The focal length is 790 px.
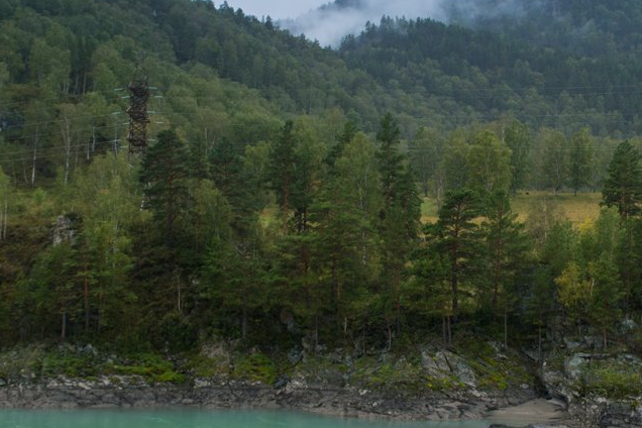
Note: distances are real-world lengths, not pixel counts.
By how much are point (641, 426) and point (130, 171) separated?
5082cm

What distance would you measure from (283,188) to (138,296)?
1486 centimetres

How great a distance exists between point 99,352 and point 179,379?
6.74m

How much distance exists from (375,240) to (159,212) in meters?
18.7

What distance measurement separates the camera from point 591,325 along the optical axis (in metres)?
53.6

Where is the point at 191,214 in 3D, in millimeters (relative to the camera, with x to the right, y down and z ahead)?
(-10556, 102, 64071)

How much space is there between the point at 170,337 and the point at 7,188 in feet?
79.7

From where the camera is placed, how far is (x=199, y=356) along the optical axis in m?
54.8

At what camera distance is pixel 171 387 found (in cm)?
5147

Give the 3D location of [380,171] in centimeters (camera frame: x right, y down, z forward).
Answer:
(510, -363, 6878)

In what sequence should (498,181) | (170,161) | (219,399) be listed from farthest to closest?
(498,181)
(170,161)
(219,399)

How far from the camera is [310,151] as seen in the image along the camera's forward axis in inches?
2671

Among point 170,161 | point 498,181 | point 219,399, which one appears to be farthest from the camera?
point 498,181

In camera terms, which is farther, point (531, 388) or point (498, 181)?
point (498, 181)

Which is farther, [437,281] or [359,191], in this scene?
[359,191]

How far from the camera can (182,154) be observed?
63.6m

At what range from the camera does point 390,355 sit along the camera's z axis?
171 ft

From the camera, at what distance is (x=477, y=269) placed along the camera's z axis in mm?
53827

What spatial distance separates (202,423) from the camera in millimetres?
43698

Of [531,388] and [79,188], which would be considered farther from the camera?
[79,188]

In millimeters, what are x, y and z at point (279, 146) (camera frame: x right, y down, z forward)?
(-3482, -5471, 65765)

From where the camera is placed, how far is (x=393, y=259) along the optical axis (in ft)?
178

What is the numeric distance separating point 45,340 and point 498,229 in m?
33.3
